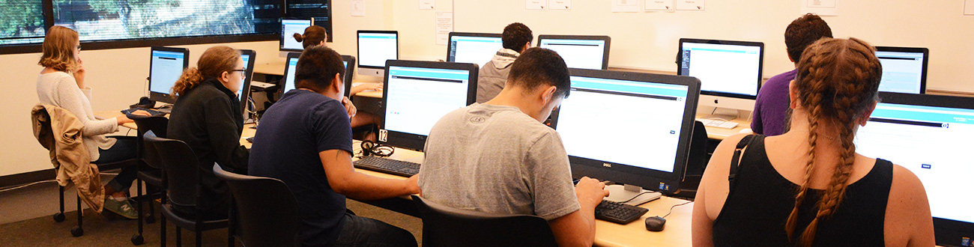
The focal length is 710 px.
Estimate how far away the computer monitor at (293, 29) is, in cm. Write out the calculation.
Edge pixels: (280, 23), (314, 23)
Actual size ≈ 28.7 cm
Size in the image = 314 - 280 = 34 px
Distance from the camera = focal length × actual size / size in the image = 710 × 28.7 / 34 = 599.3 cm
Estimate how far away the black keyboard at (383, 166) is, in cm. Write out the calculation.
Edge pixels: (355, 160), (419, 171)
Actual size ≈ 24.2 cm
Size in the image = √((419 - 355)² + (171 - 160)²) = 65 px
Distance from the camera = focal length × actual size / size in the image = 710 × 24.2 / 65 = 264.3 cm
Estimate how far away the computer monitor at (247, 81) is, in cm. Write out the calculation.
Edge pixels: (247, 49), (247, 118)
Actual size ≈ 36.5 cm
Size in the image = 118 - 49 = 69 px
Distance from the camera = focal length × actual size / size in the image = 710 × 36.5 / 69 = 375.6 cm
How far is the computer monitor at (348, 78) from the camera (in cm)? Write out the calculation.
Edge pixels: (348, 55), (349, 97)
Actual size ≈ 18.8 cm
Size in the image = √((349 - 348)² + (97 - 55)²) = 42 px
Distance from the camera = focal length × actual size / size in the image = 710 × 18.8 / 42 = 317.8 cm
